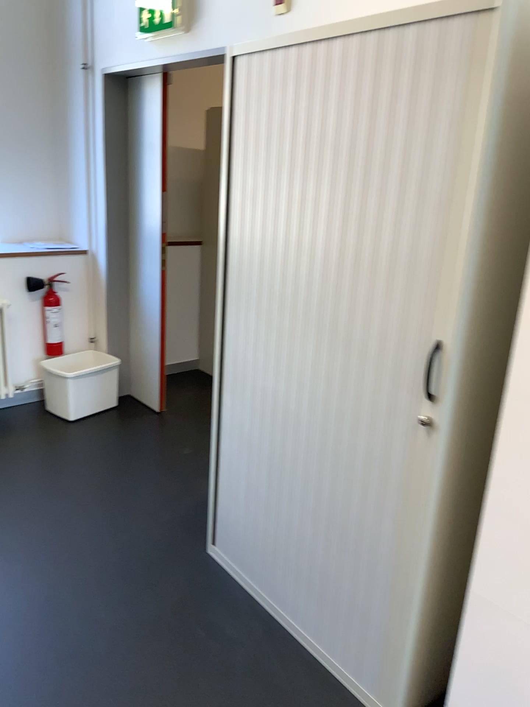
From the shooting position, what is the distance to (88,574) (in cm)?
225

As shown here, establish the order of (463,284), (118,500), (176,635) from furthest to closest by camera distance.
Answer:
(118,500) > (176,635) > (463,284)

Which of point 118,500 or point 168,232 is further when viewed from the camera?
point 168,232

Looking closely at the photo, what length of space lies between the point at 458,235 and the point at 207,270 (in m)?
3.27

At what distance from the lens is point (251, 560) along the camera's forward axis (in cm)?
217

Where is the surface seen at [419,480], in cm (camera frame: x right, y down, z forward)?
(39, 34, 147)

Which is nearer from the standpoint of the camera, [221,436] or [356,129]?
[356,129]

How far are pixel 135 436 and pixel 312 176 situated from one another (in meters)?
2.20

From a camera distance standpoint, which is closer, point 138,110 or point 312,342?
point 312,342

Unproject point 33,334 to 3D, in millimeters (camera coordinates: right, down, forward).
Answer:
(-1457, -73, 3717)

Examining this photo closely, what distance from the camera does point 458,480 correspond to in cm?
155

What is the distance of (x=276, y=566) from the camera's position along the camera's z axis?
6.72 feet

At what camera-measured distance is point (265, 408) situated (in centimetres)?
198

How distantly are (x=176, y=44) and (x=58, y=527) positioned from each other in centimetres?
228

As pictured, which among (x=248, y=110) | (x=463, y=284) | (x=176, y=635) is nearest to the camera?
(x=463, y=284)

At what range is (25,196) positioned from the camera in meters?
3.90

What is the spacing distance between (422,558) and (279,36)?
4.92 ft

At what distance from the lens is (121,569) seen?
229cm

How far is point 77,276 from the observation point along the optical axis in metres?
3.80

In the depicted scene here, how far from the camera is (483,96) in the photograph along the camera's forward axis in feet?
3.96

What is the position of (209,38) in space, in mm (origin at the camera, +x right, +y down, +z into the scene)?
(-235, -1330, 2553)

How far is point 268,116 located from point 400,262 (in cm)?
68

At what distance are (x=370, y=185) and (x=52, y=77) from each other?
317cm
